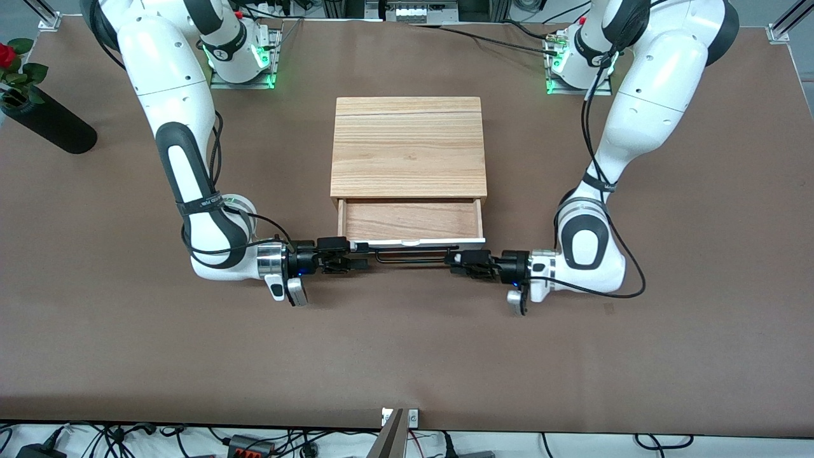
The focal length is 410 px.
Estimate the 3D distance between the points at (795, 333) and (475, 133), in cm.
93.1
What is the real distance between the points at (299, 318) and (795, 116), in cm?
153.9
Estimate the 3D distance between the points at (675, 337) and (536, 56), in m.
0.890
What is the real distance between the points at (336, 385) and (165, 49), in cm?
76.8
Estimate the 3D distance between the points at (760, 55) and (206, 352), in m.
1.831
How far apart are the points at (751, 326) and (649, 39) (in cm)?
80.2
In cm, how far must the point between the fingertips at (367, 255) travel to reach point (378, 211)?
13.3
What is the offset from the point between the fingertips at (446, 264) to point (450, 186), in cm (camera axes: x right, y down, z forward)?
0.7, -17.6, -2.0
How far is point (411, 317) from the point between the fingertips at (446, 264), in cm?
19.2
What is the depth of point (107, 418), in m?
0.964
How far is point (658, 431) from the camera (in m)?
0.958
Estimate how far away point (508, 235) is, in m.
1.111
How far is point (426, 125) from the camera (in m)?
0.974
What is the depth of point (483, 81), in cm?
127.1
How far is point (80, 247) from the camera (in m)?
1.103
